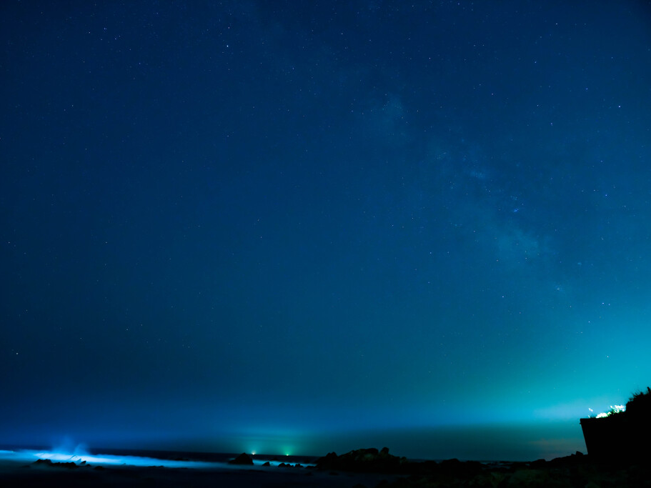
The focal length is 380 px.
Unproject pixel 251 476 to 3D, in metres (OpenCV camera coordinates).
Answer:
(-8.54, 26.34, 42.92)

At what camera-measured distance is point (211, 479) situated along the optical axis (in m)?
39.2

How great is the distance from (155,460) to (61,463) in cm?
3553

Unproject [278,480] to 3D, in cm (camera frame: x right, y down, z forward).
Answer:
(-493, 2421, 3882)

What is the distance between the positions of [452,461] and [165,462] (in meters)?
55.2

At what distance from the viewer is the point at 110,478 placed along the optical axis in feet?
112

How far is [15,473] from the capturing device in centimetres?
3448

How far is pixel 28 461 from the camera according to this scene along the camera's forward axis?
50347 millimetres

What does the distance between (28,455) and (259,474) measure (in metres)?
50.6

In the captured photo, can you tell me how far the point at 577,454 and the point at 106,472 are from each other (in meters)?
45.5

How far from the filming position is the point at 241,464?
6578cm

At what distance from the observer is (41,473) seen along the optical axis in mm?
35292

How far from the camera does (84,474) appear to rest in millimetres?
36653

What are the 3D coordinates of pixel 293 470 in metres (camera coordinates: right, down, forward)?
(-4.58, 31.27, 52.43)

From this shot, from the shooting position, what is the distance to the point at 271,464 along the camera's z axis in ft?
224

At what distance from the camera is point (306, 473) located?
150 feet
